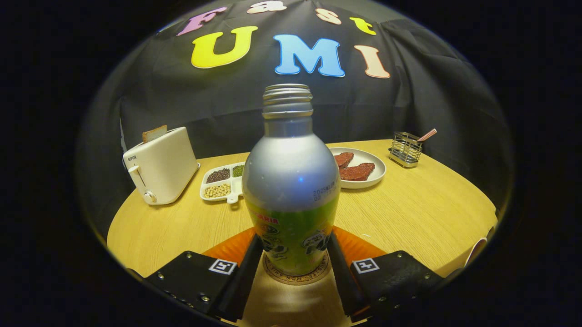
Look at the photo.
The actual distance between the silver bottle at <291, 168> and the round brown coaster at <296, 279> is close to 15.2 centimetres.
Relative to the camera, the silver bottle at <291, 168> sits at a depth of 7.3 centimetres.
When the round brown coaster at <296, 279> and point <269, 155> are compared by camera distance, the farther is the round brown coaster at <296, 279>.
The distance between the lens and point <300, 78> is 50.5 centimetres.
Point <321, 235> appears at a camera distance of 9.6 centimetres.
